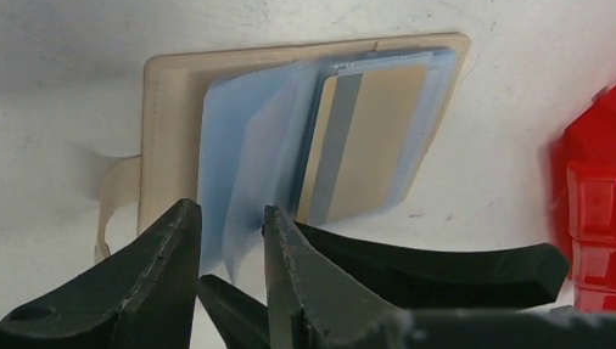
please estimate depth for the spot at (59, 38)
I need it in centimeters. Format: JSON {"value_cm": 15.1}
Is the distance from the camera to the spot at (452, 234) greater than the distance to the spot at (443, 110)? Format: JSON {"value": true}
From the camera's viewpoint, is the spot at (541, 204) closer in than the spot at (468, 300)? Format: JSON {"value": false}
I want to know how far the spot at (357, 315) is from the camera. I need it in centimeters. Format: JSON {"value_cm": 7.5}
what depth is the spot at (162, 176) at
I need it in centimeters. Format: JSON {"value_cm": 20.8}
